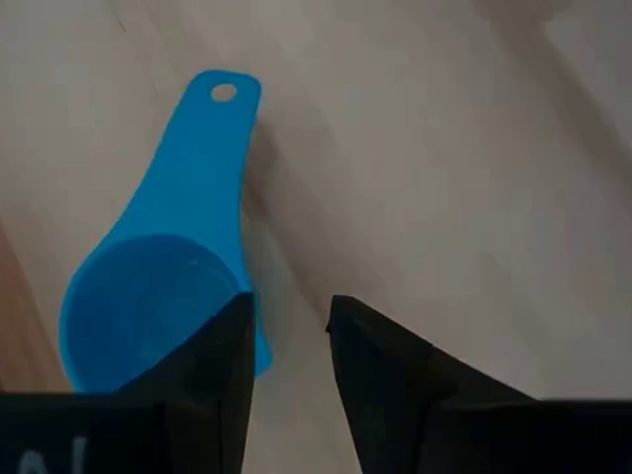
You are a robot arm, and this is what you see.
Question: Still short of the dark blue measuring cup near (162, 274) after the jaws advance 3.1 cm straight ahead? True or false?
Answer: True.

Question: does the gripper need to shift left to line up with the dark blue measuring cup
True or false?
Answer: True.

